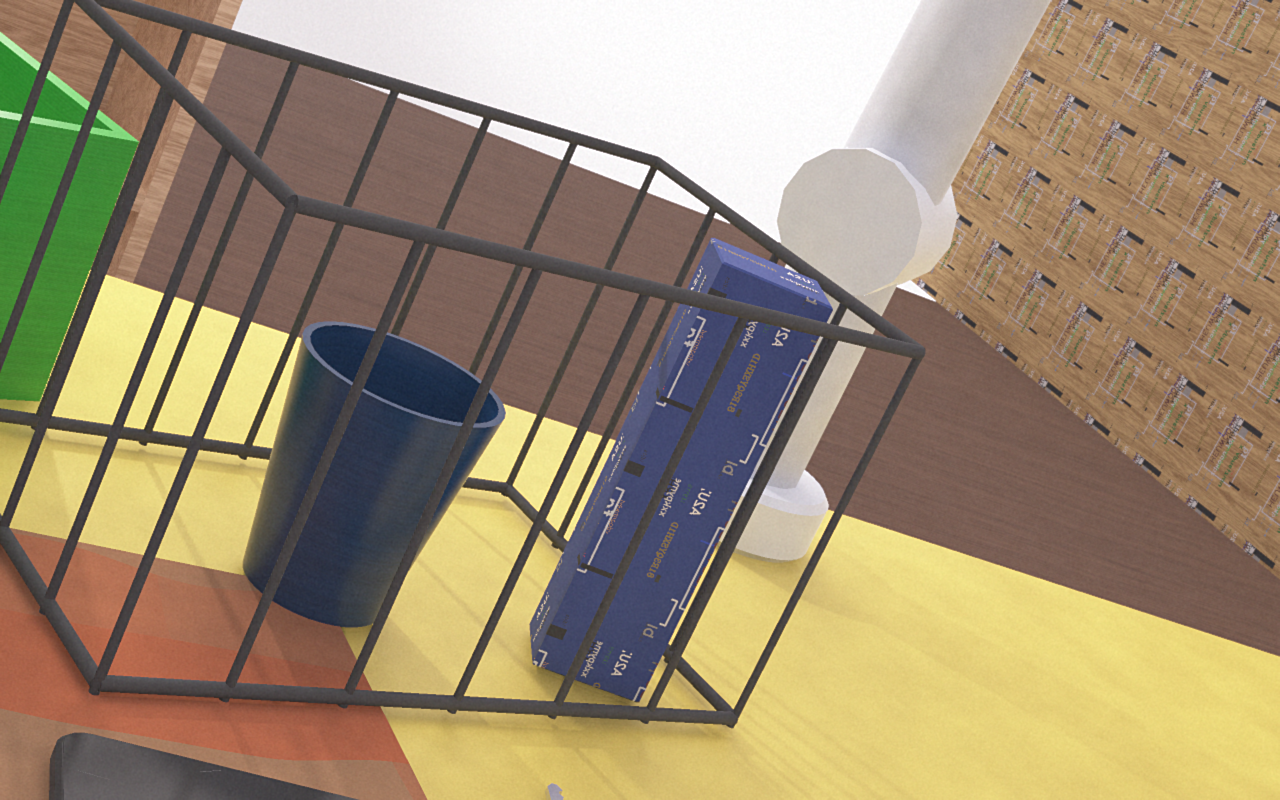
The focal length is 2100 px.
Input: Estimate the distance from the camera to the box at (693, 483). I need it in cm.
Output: About 82 cm
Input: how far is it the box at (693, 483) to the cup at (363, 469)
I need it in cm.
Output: About 13 cm
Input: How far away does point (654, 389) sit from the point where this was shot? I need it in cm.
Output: About 82 cm
